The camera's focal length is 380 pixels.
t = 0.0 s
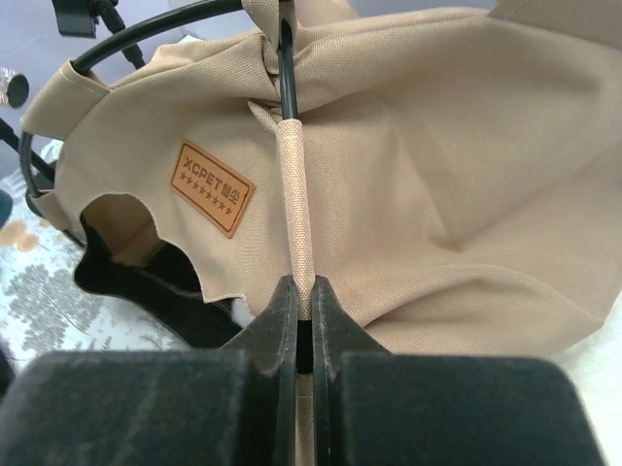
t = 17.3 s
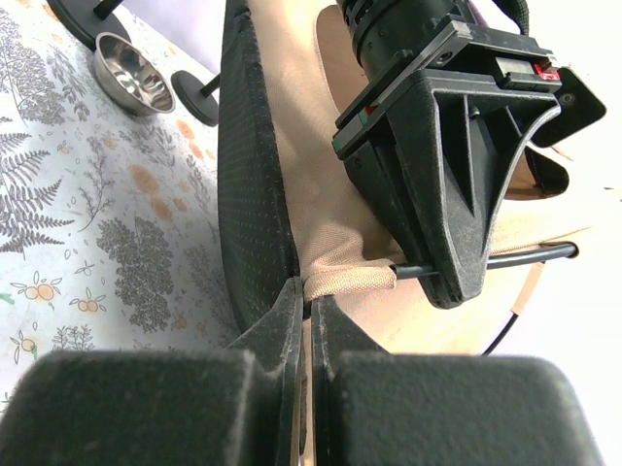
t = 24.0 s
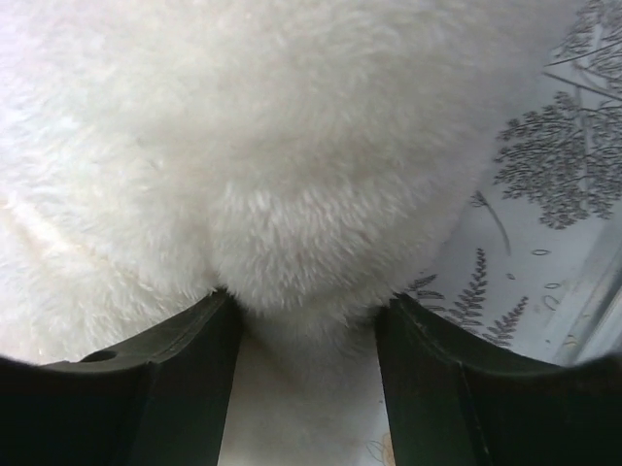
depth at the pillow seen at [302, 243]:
133 millimetres
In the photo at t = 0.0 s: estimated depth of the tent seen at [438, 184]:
195 millimetres
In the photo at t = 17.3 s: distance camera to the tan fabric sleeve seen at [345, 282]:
126 millimetres
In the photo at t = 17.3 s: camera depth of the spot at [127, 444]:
30 millimetres
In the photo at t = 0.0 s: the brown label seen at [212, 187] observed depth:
196 millimetres
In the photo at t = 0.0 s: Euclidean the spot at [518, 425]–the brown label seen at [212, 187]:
183 millimetres
